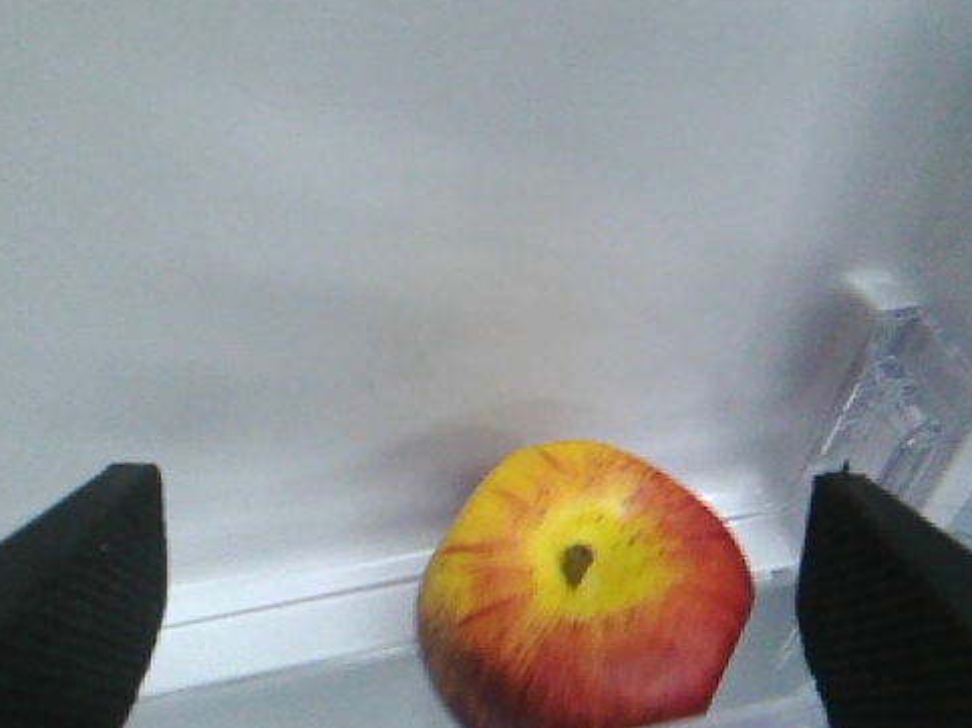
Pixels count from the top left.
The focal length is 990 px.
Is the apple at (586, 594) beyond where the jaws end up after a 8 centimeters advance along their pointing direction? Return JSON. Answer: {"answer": false}
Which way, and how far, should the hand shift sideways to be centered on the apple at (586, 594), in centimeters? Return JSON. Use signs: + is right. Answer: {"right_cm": 1.9}
